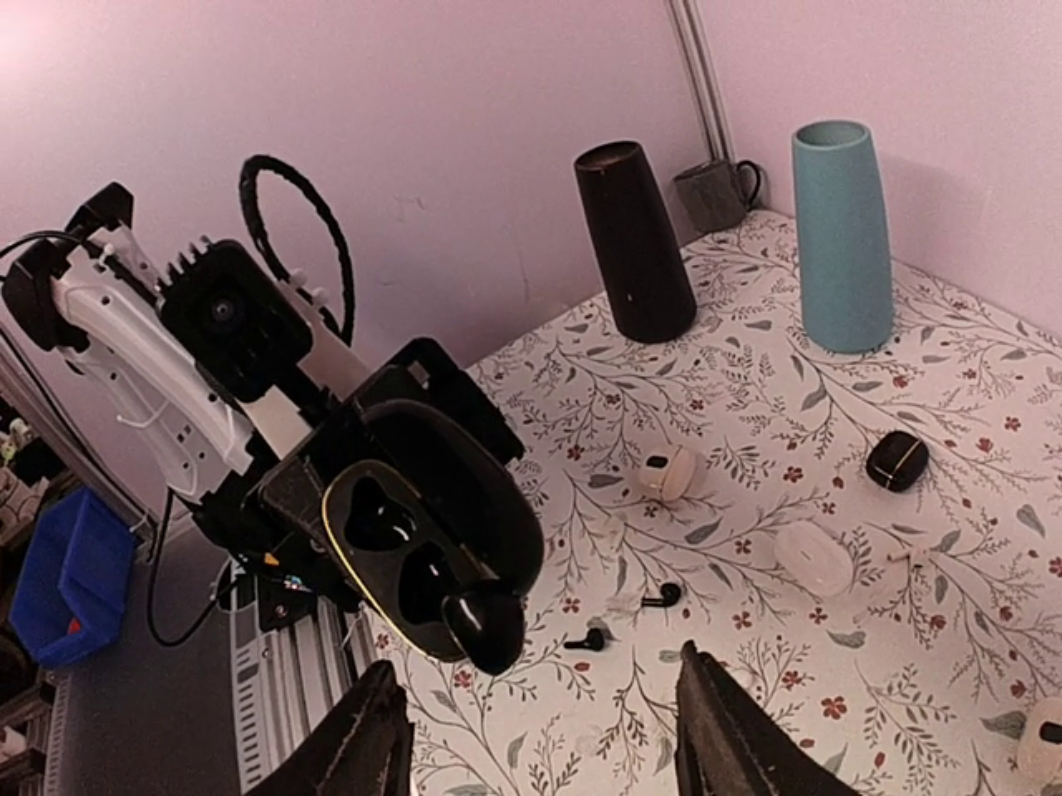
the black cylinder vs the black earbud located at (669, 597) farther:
The black cylinder
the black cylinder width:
3.4 inches
